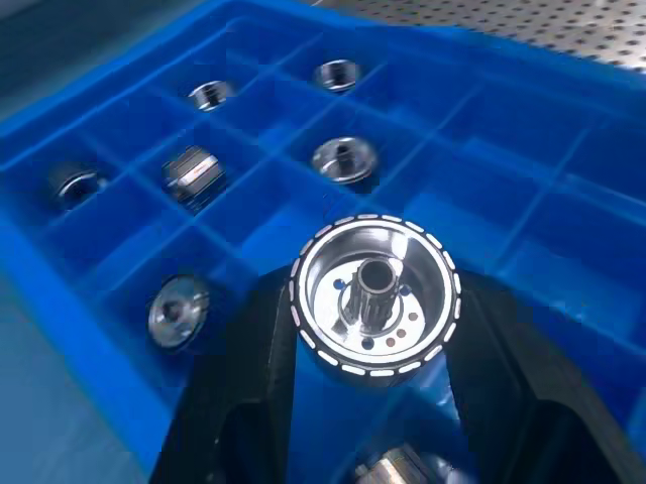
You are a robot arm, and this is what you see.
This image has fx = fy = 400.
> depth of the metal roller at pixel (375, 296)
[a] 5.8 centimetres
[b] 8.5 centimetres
b
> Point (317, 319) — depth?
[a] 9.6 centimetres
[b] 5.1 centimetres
a
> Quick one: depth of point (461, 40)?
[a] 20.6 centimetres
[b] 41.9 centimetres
a
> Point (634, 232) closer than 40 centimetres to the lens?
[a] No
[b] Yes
b
